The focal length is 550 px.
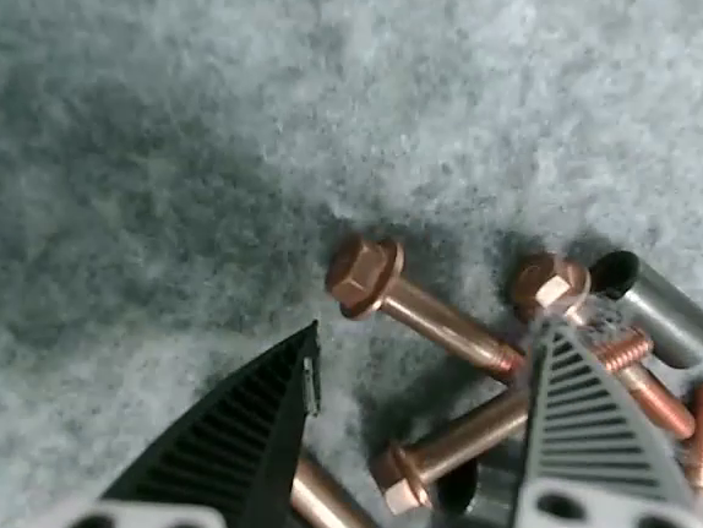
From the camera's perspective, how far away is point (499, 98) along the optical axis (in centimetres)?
13.4

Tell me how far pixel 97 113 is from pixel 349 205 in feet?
0.18

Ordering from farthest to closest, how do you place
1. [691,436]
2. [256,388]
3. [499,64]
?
[691,436], [499,64], [256,388]

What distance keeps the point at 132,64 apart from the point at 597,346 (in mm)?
120

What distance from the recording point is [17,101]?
0.11m

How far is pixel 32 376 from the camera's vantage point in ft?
0.37

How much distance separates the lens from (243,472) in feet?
0.29

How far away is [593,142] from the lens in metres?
0.14

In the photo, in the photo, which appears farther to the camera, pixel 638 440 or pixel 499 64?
pixel 499 64

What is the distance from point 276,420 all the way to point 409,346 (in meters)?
0.05

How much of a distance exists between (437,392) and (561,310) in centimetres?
3.6

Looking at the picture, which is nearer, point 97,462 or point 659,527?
point 659,527

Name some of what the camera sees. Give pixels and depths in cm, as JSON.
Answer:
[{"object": "copper bolts", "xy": [419, 306], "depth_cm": 12.4}]

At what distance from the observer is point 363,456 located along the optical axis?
0.440 ft

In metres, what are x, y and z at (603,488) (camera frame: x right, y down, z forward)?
(0.035, 0.031, 0.077)

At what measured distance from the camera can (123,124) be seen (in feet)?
0.37

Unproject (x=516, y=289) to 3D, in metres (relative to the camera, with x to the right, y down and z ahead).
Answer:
(0.041, 0.006, 0.138)

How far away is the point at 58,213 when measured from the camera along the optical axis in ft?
0.37
